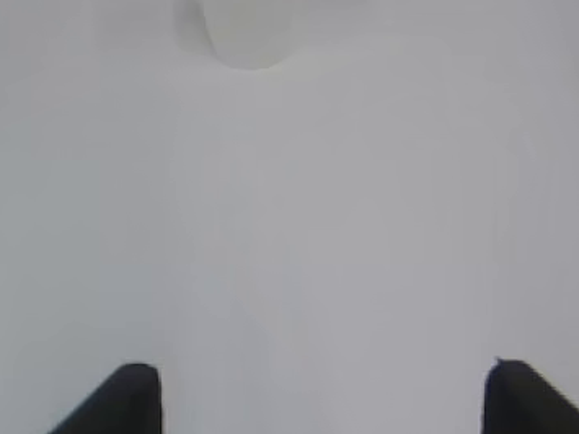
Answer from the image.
**Question:** Which one's further back, the spot at <446, 302> or the spot at <149, 407>?
**Answer:** The spot at <446, 302>

**Question:** At what distance from the camera does the spot at <460, 369> appear? No need to be exact.
**Answer:** 38 cm

**Question:** If you stretched a string from the spot at <446, 302> straight to the spot at <524, 131>, how long would it be? No need to be exact.
**Answer:** 13 cm

**Question:** If I'm looking through this camera, how far away is the spot at <362, 301>? No need to be exact.
**Answer:** 41 cm

**Question:** need distance the spot at <362, 301> to the spot at <460, 369>
No need to be exact.
**Answer:** 6 cm

**Question:** Need depth of the spot at <132, 341> from the camera. No need to be exact.
**Answer:** 40 cm

**Question:** i need the depth for the spot at <524, 131>
No need to be exact.
**Answer:** 47 cm

**Question:** Estimate the camera's range to the spot at <242, 253>. No need to be exact.
**Answer:** 43 cm

